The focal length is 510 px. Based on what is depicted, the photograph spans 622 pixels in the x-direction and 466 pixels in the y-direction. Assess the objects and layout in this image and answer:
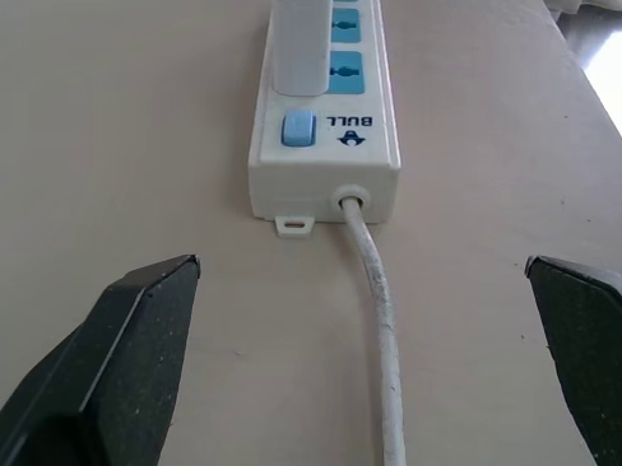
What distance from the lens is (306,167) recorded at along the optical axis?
0.613 feet

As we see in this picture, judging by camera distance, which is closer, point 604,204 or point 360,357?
point 360,357

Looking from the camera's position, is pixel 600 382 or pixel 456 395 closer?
pixel 600 382

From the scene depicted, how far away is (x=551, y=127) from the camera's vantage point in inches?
10.17

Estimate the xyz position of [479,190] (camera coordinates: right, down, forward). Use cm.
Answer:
(7.8, -2.0, 23.0)

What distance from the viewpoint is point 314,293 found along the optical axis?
0.192 m

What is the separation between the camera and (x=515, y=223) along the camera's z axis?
0.717 ft

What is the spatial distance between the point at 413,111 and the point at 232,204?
110 millimetres

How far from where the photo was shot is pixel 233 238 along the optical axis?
20.8 cm

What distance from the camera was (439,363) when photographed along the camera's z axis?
177 millimetres

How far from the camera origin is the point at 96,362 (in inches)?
2.52

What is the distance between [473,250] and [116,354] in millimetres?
171

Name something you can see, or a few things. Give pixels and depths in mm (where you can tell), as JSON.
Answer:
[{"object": "power strip", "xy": [351, 169], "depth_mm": 187}, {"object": "white charger", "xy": [298, 18], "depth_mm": 183}, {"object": "thin white cord", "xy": [383, 349]}]

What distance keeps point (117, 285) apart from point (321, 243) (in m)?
0.132

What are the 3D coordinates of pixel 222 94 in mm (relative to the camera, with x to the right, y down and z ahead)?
(-47, -73, 265)

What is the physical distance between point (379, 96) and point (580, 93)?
140mm

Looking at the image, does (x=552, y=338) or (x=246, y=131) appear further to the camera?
(x=246, y=131)

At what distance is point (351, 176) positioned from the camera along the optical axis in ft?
0.621
